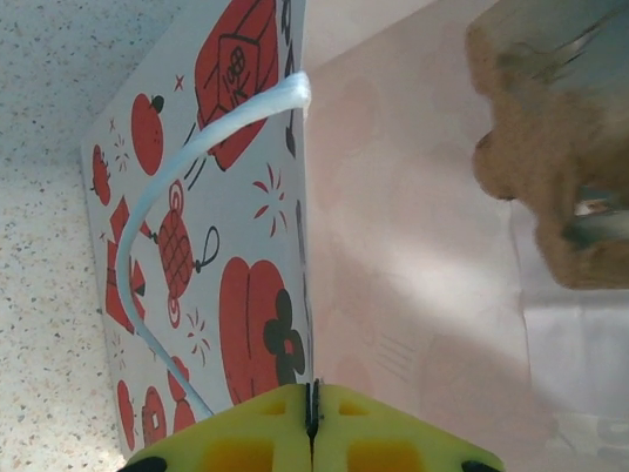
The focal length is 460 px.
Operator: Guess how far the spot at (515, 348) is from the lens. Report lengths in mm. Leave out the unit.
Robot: 259
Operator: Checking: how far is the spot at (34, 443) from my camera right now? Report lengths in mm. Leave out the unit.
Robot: 266
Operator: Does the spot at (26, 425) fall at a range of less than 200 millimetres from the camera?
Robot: No.
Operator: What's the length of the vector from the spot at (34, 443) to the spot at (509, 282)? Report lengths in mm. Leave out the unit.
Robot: 295
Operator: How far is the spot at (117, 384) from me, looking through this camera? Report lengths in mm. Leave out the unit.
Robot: 277
